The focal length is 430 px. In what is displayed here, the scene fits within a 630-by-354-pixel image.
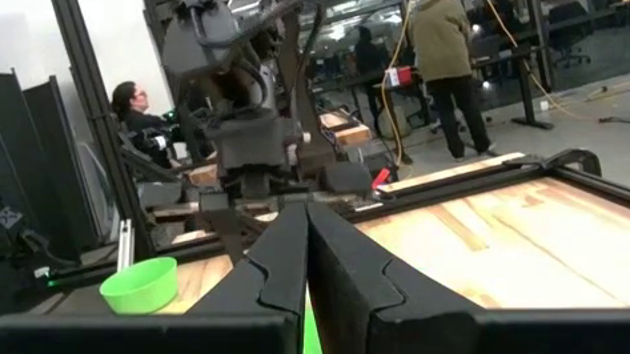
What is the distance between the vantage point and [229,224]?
0.332 m

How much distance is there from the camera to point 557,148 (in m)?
3.222

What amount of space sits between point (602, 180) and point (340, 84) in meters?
3.170

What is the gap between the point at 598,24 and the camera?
380.0 cm

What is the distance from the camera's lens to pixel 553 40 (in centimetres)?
379.0

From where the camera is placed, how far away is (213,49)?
0.988 feet

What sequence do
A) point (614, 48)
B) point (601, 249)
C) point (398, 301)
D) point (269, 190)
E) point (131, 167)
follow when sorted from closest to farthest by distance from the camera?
point (398, 301)
point (269, 190)
point (601, 249)
point (131, 167)
point (614, 48)

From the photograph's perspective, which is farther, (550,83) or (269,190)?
(550,83)

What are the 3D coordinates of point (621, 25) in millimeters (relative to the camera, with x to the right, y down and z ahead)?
(2548, -1270, 3818)

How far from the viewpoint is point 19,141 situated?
2860mm

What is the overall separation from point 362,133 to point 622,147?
213.5 centimetres

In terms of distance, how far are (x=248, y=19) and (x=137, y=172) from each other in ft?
1.687

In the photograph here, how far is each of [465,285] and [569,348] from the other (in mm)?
505

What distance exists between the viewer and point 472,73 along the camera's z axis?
350.7 cm

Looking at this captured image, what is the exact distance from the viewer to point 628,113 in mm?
3594

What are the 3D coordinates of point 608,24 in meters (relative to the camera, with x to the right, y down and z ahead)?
(2.438, -1.281, 3.806)

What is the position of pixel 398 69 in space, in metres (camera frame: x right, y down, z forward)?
(0.677, -0.882, 3.602)

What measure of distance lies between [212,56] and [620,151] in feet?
10.631

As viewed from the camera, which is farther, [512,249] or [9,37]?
[9,37]

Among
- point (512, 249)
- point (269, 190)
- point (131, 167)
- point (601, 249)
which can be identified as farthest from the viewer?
point (131, 167)

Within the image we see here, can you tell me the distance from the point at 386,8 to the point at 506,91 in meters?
1.260

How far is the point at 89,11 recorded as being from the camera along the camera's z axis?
3.255 metres

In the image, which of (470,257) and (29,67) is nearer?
(470,257)
